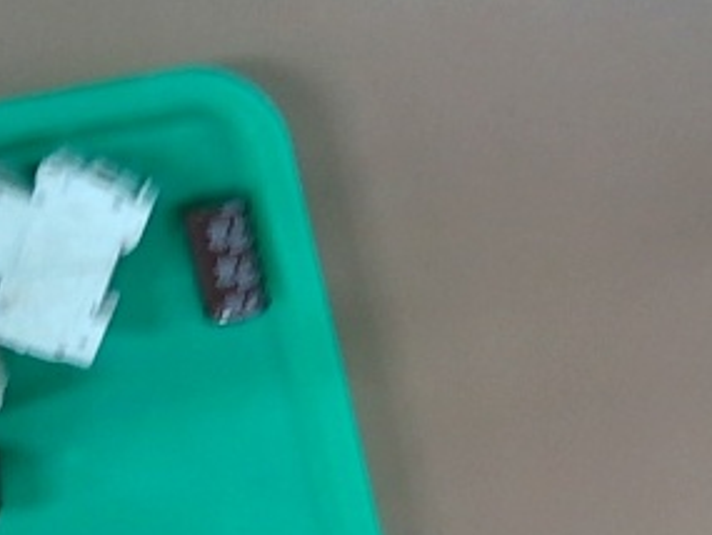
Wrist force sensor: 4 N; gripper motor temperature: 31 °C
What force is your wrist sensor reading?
My wrist force sensor reads 4 N.

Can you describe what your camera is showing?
A blurry view shows the rounded corner of a green tray on a plain brownish-grey surface, holding pale, notched pieces and a small dark reddish-brown item with light markings.

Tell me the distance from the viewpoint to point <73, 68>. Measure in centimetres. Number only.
41.7

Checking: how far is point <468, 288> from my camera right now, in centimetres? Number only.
45.8

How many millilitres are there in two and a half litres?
2,500 millilitres

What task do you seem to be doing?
Possibly picking or sorting small parts

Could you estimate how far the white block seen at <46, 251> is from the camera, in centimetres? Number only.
40.1

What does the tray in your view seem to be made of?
Probably plastic

